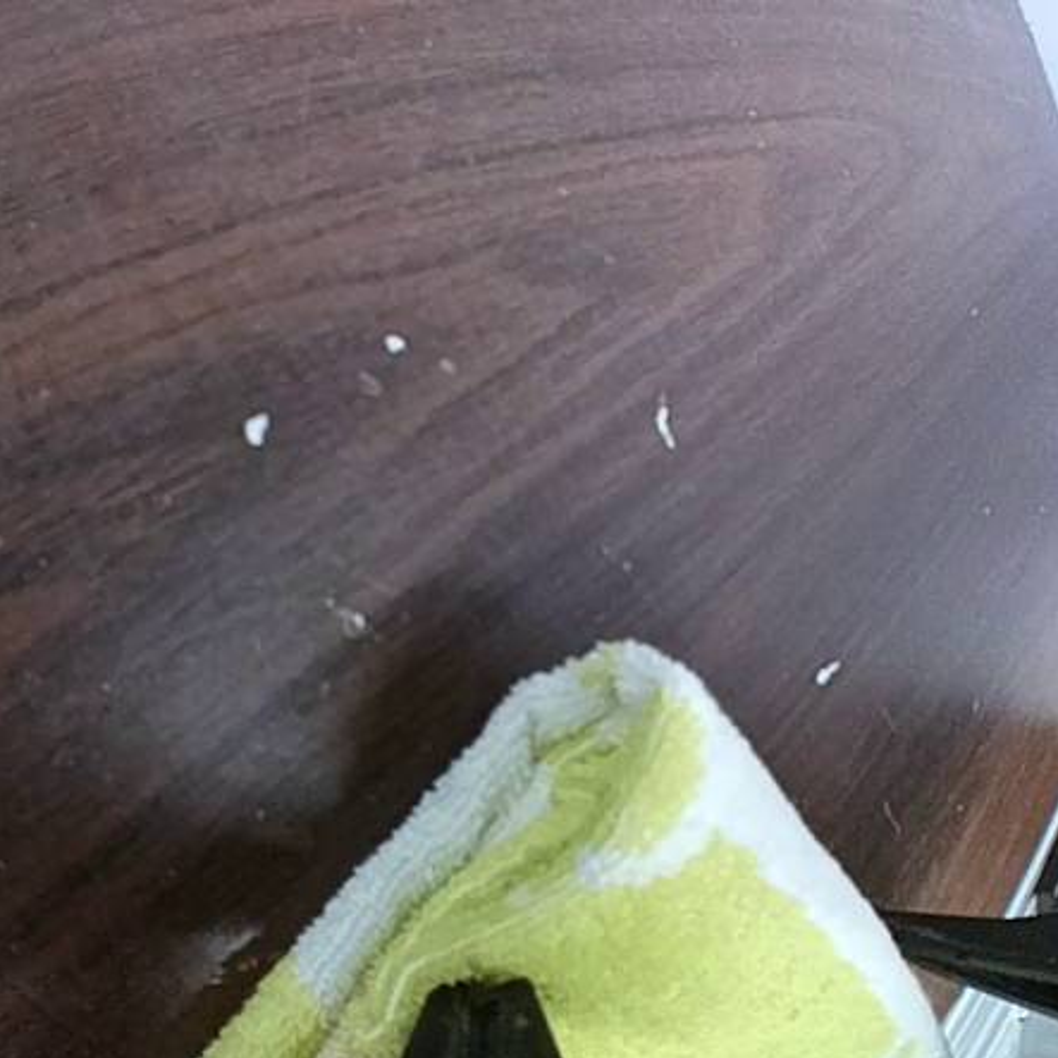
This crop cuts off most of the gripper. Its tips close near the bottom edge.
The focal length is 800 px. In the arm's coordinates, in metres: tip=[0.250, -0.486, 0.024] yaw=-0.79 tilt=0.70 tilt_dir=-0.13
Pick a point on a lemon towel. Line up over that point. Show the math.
Lemon towel: pixel (607, 853)
Where the gripper would land: (421, 970)
Gap right in the picture ≈ 0.005 m
Gap up in the picture ≈ 0.026 m
Picture right, in the arm's axes = (cos(yaw), sin(yaw)) = (cos(-0.79), sin(-0.79)) = (0.704, -0.710)
Picture up, in the arm's axes = (-sin(yaw), cos(yaw)) = (0.710, 0.704)
Move = gap right × picture right + gap up × picture up = 0.005 × (0.704, -0.710) + 0.026 × (0.710, 0.704) = (0.022, 0.015) m
Goal = tip + move = (0.250, -0.486) + (0.022, 0.015) = (0.272, -0.471) m
Length of the move = √(0.022² + 0.015²) = 0.027 m
Lined up before moving (within 0.02 m)? 0.027 ≥ 0.02, so no
